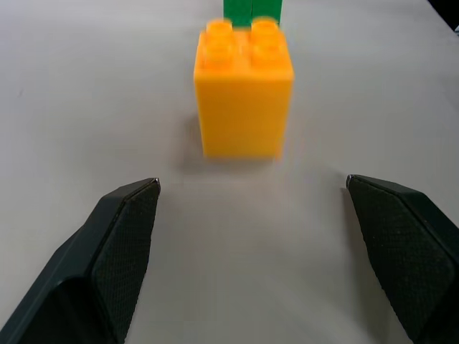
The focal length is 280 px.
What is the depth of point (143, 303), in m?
0.08
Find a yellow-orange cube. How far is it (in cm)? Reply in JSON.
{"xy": [244, 99], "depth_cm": 9.4}
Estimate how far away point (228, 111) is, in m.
0.10
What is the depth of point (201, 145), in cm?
12.1
